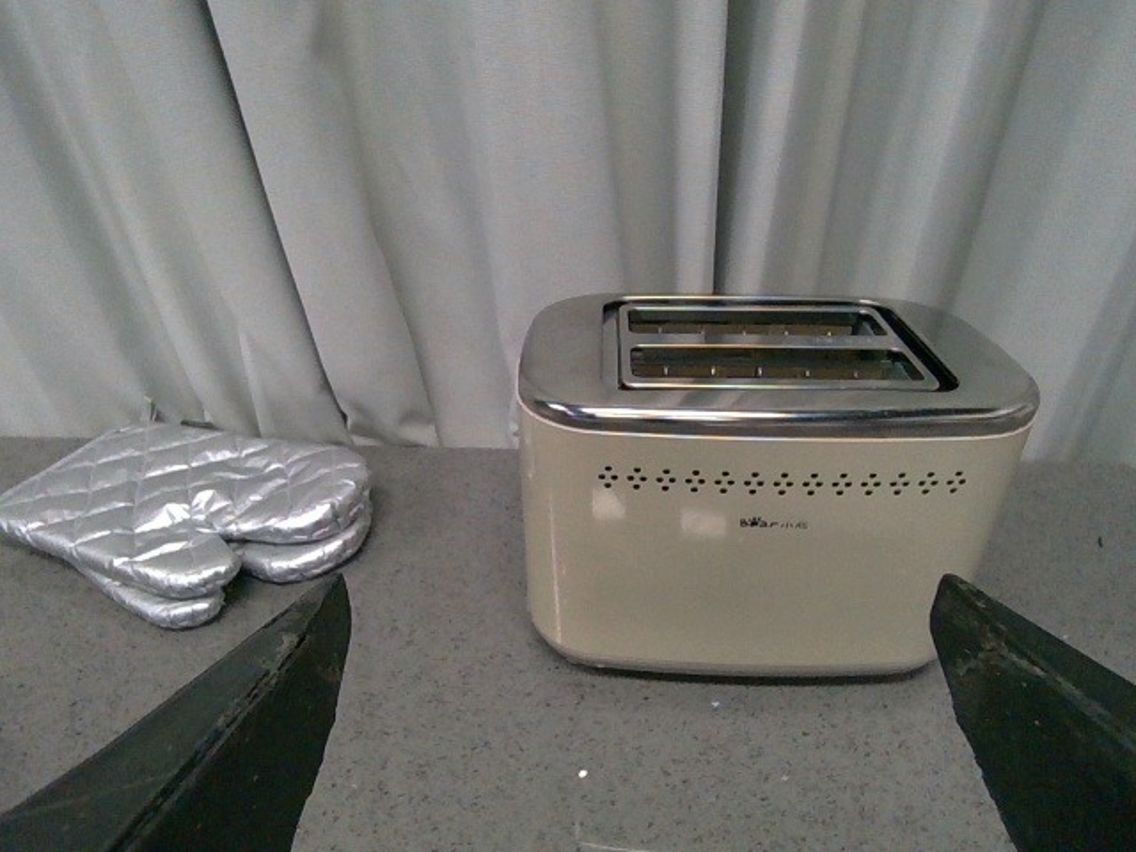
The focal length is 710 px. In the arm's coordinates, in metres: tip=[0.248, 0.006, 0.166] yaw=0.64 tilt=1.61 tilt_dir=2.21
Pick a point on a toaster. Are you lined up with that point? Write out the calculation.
Toaster: at (758, 478)
Spot straight below the gripper: below the picture
Gap right in the picture ≈ 0.075 m
Gap up in the picture ≈ 0.196 m
Picture right, in the arm's axes = (cos(yaw), sin(yaw)) = (cos(0.64), sin(0.64)) = (0.802, 0.597)
Picture up, in the arm's axes = (-sin(yaw), cos(yaw)) = (-0.597, 0.802)
Move = gap right · picture right + gap up · picture up = 0.075 · (0.802, 0.597) + 0.196 · (-0.597, 0.802) = (-0.057, 0.202) m
New position = tip + move = (0.248, 0.006) + (-0.057, 0.202) = (0.191, 0.208) m
Length of the move = √((-0.057)² + 0.202²) = 0.210 m
Lined up (within 0.02 m)? 0.210 ≥ 0.02, so no
